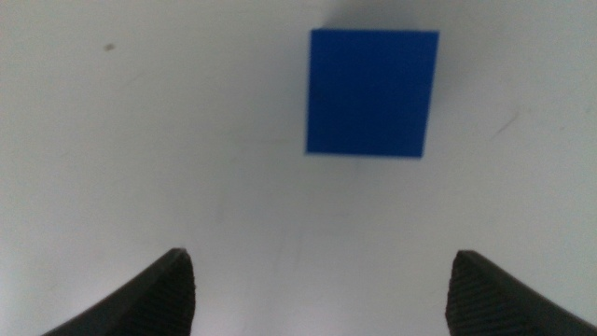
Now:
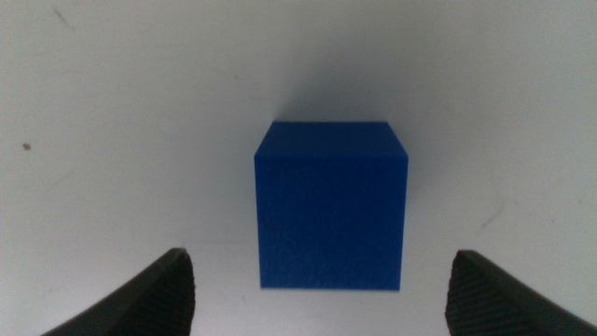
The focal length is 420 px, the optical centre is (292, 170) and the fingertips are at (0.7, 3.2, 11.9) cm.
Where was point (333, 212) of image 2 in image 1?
[372, 82]
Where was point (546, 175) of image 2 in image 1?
[557, 85]
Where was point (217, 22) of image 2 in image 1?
out of view
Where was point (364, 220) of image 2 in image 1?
[397, 90]
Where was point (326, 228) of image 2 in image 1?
[365, 96]
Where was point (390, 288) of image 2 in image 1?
[414, 153]
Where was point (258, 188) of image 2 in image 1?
[310, 60]
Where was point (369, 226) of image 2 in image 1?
[401, 95]
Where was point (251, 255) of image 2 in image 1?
[292, 150]
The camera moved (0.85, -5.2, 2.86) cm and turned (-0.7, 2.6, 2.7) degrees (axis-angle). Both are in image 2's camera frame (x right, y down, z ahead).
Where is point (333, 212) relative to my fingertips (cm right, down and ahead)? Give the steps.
In image 1: (372, 82)
Lens distortion: small
Without the rotation = (372, 82) rotated by (0.7, -2.6, -2.7) degrees = (348, 74)
Shift in y = 74 - 212 = -138 px
Pixels from centre = 74 - 170 = -96 px
Depth = (focal length * move down - pixels from centre * move ahead) / shift = (420 * (-5.2) - (-96) * 2.86) / (-138) = (-2184 - (-274.56)) / (-138) = -1909.44 / (-138) = 13.8 cm
Right of the camera = (x - centre x) * depth / focal length = (333 - 292) * 13.8 / 420 = 1.3 cm
Down from the camera = (y - centre y) * depth / focal length = (212 - 170) * 13.8 / 420 = 1.4 cm
Offset = (right, down, depth) - fingertips = (1.3, 1.4, 13.8) - (0.7, 3.2, 11.9) = (0.6, -1.8, 1.9) cm
Would the fingertips close on that exact spot? no
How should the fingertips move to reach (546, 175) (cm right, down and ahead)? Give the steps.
In image 1: (557, 85)
Lens distortion: small
Without the rotation = (557, 85) rotated by (0.7, -2.6, -2.7) degrees = (527, 70)
Shift in y = 70 - 175 = -105 px
Pixels from centre = 70 - 170 = -100 px
Depth = (focal length * move down - pixels from centre * move ahead) / shift = (420 * (-5.2) - (-100) * 2.86) / (-105) = (-2184 - (-286)) / (-105) = -1898 / (-105) = 18.1 cm
Right of the camera = (x - centre x) * depth / focal length = (546 - 292) * 18.1 / 420 = 10.9 cm
Down from the camera = (y - centre y) * depth / focal length = (175 - 170) * 18.1 / 420 = 0.2 cm
Offset = (right, down, depth) - fingertips = (10.9, 0.2, 18.1) - (0.7, 3.2, 11.9) = (10.2, -3.0, 6.2) cm
Would the fingertips close on that exact spot? no
